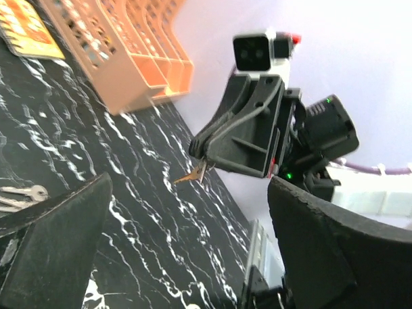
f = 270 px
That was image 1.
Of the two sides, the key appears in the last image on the left.
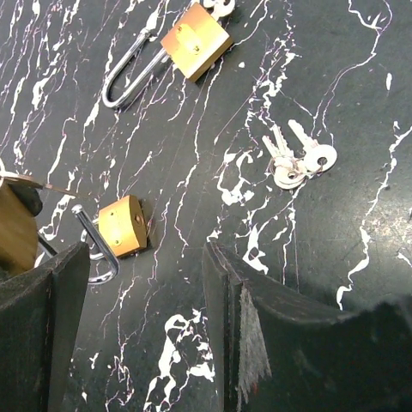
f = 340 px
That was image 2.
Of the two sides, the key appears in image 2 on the right.
